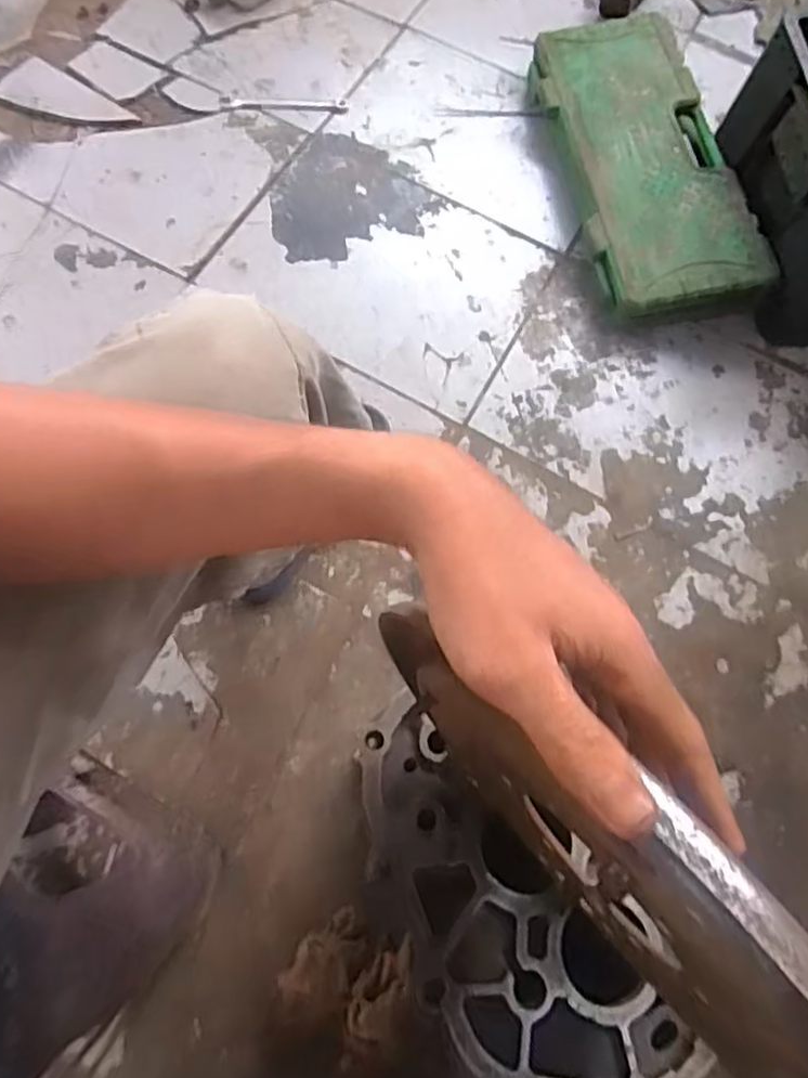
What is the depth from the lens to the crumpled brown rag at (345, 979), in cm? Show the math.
Edge pixels: (346, 907), (347, 1068)
Real span across the line of sight: about 13.8 cm
Apparent span = sqrt((347 - 346)^2 + (1068 - 907)^2) = 161 px
Focal length: about 710 px
Distance from the camera = focal length * real span / apparent span = 710 * 13.8 / 161 = 60.9 cm
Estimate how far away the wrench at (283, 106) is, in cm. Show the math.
Edge pixels: (220, 105), (348, 107)
Real span across the line of sight: about 19.2 cm
Apparent span = sqrt((348 - 220)^2 + (107 - 105)^2) = 128 px
Distance from the camera = focal length * real span / apparent span = 710 * 19.2 / 128 = 106.5 cm
